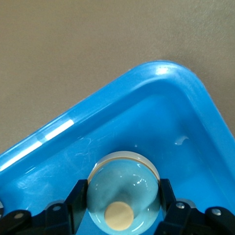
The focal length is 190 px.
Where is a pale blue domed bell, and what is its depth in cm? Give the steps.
Position in the image: (124, 183)
Edges: (87, 192), (158, 192)
Apparent size = 158 - 87 = 71 px
True size ≈ 5.2 cm
Distance from the camera = focal length · true size / apparent size = 190 · 5.2 / 71 = 13.9 cm
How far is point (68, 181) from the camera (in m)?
0.180
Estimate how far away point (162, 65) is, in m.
0.132
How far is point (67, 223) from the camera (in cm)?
9.3
